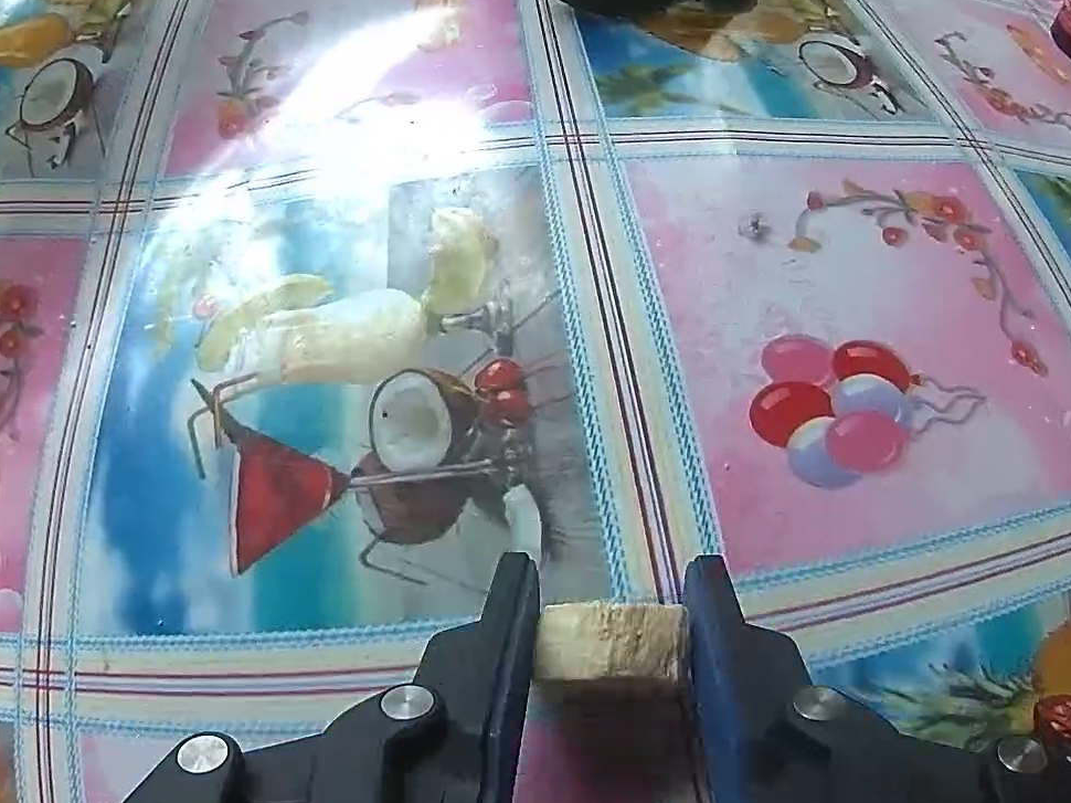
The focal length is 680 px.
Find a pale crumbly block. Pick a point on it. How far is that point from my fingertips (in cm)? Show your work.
Where the fingertips would meet: at (607, 594), depth ≈ 13.1 cm
Pale crumbly block: at (631, 644), depth ≈ 10.7 cm
Ahead = object depth - fingertip depth = 10.7 - 13.1 = -2.4 cm
Right of the fingertips ≈ 0.4 cm
Down from the fingertips ≈ 0.2 cm
Straight-line distance = √(ahead² + right² + down²) = √((-2.4)² + 0.4² + 0.2²) = 2.4 cm
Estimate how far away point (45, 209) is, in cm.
15.9
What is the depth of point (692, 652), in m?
0.105
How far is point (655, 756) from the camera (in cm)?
12.0
